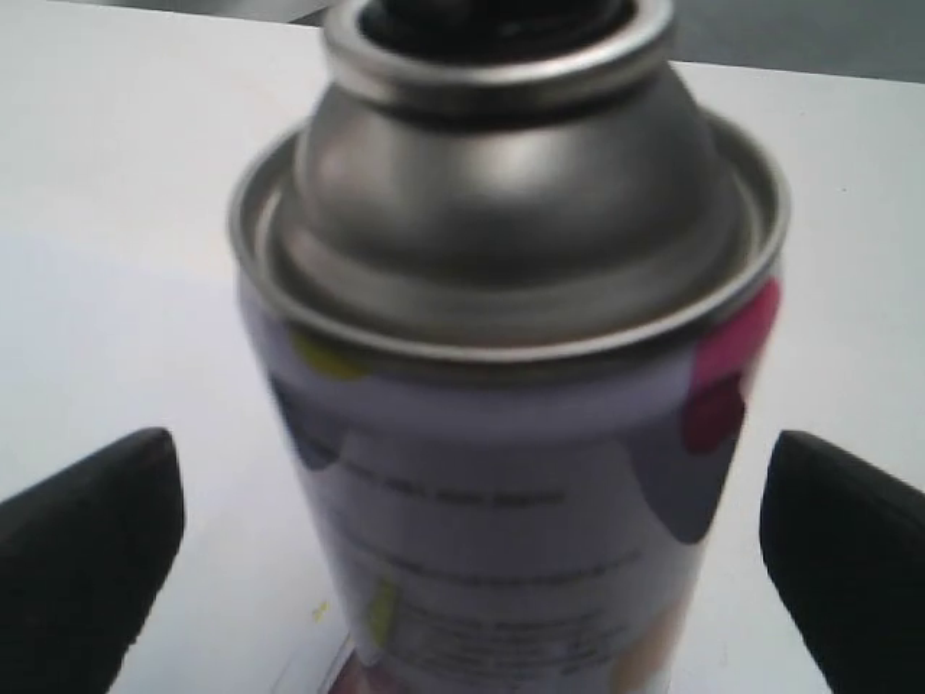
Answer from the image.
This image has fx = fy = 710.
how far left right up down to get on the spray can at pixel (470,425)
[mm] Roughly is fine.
1 left, then 44 up
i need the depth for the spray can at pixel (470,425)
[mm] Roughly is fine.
60
